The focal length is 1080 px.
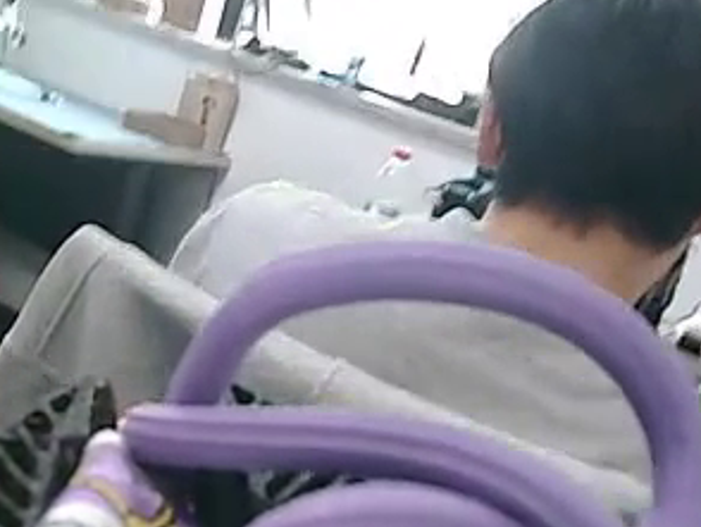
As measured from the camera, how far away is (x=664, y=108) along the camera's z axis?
26.37 inches

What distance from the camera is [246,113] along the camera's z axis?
9.730 ft

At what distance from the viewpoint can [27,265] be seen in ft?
9.65

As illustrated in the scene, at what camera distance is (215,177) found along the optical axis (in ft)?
9.77

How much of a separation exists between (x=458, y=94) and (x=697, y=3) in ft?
6.66

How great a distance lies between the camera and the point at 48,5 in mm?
3413

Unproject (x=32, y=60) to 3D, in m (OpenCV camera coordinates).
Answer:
(-1.050, -0.670, 3.439)

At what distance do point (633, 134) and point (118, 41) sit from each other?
2.80 meters

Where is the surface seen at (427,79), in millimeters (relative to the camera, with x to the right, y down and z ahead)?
(196, -466, 2739)

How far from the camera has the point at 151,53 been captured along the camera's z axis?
3.18 m

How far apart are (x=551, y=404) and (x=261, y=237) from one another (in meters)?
0.23

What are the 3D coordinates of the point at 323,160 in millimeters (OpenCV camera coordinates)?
(-72, -271, 2834)

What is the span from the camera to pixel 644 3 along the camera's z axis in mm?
683

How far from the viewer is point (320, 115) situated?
2.84 metres

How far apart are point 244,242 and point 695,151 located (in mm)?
314

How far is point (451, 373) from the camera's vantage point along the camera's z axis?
2.454ft

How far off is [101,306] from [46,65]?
2.79 metres
